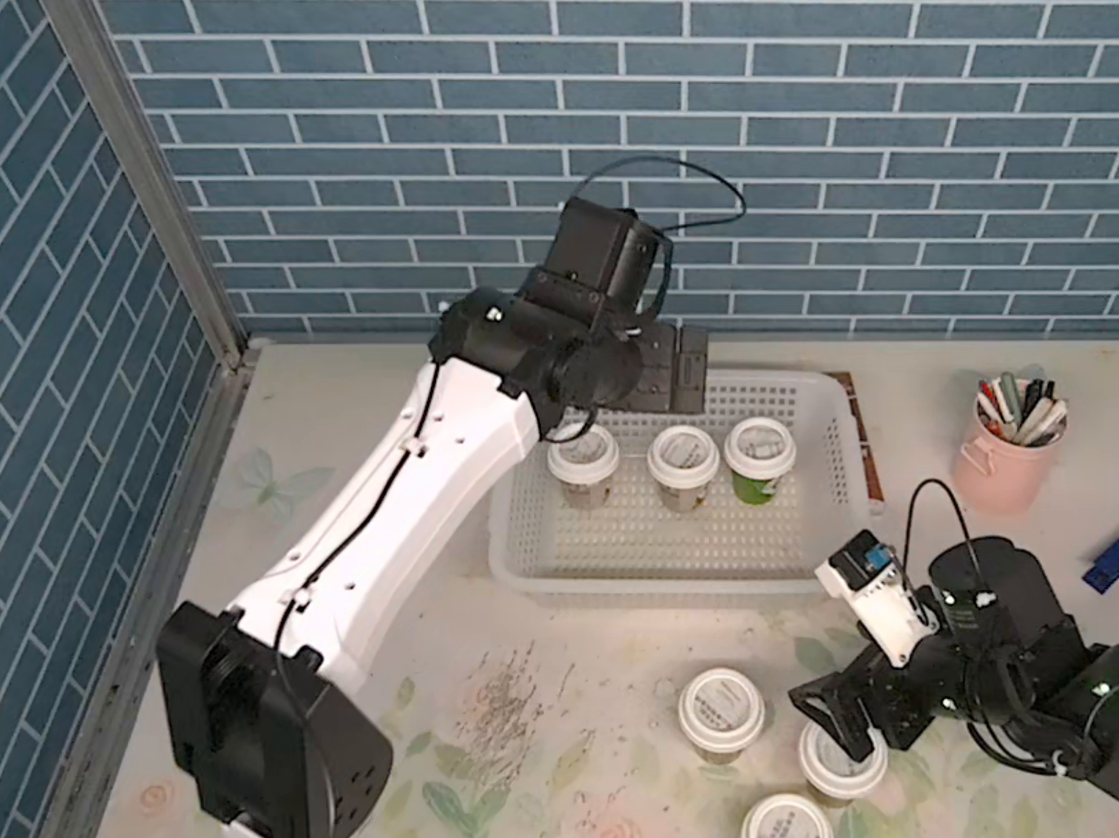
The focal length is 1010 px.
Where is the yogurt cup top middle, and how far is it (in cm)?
(719, 713), 86.3 cm
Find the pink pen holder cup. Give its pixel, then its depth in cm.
(1001, 469), 101.4 cm
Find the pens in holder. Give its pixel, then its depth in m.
(1026, 410), 1.039 m
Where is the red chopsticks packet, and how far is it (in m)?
(873, 472), 1.097 m
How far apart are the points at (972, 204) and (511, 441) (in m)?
0.753
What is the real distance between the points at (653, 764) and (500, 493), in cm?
28.6
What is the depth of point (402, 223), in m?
1.129
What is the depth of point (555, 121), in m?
1.040
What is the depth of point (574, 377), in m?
0.583
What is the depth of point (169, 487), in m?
1.142
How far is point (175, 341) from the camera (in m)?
1.158
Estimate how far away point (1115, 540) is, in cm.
103.8
